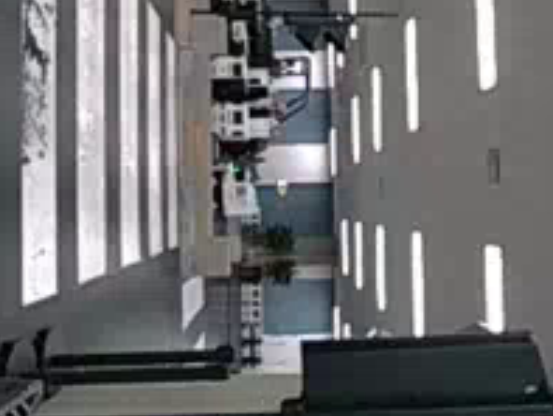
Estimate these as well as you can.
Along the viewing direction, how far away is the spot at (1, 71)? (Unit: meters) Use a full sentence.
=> Relative to the camera, the spot at (1, 71) sits at a depth of 2.413 meters.
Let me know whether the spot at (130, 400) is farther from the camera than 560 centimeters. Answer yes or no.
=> no
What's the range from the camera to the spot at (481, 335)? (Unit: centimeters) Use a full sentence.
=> The range from the camera to the spot at (481, 335) is 184.6 centimeters.
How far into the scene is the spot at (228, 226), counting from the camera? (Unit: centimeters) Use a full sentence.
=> The spot at (228, 226) appears at a camera distance of 893.9 centimeters.
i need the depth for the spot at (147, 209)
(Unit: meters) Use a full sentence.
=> The spot at (147, 209) is at a depth of 4.885 meters.
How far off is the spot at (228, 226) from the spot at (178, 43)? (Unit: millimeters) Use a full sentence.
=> Taking depth into account, the spot at (178, 43) and the spot at (228, 226) are 3224 millimeters apart.
